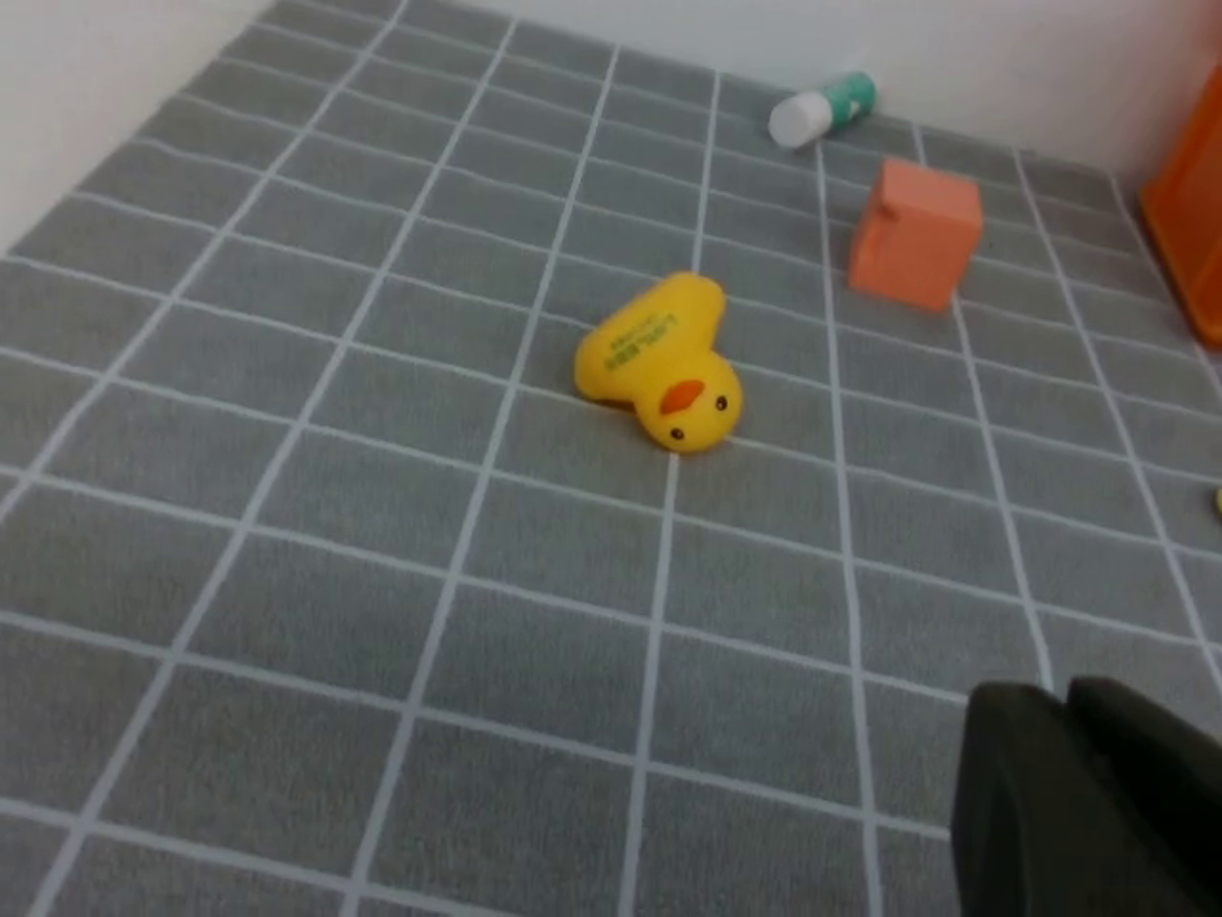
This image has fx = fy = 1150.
Input: Exceeds 20 millimeters in width: the yellow duck? Reply YES or NO.
Output: YES
